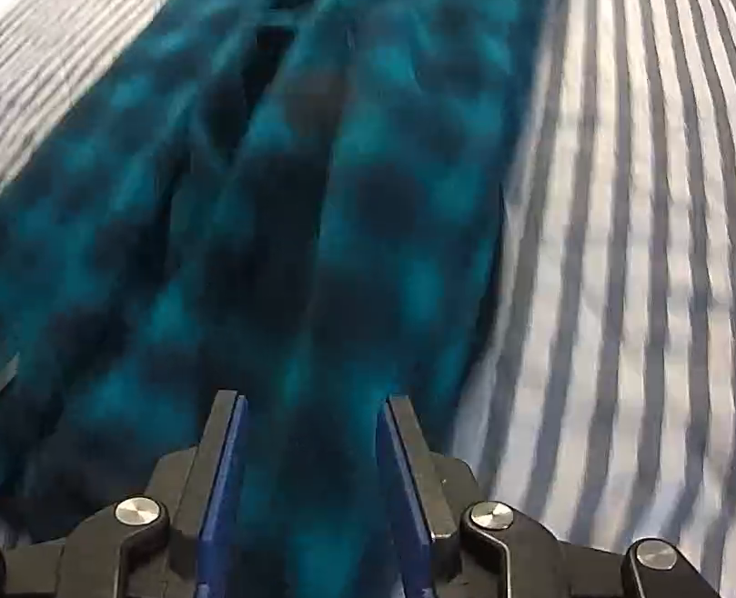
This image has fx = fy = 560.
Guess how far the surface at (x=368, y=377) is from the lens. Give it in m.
0.220
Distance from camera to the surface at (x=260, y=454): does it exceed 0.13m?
Yes
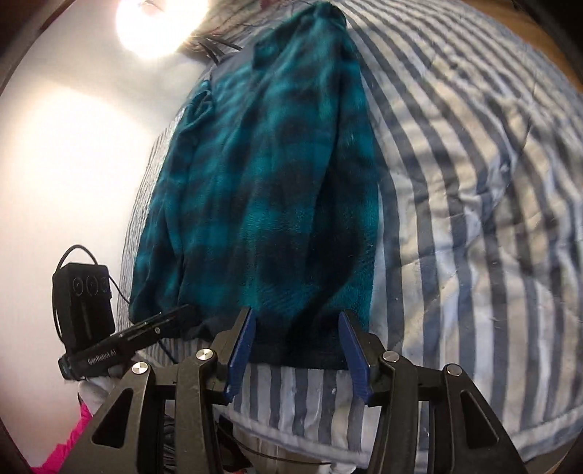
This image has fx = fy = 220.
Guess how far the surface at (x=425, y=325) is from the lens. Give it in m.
0.108
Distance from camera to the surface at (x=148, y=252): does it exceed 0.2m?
Yes
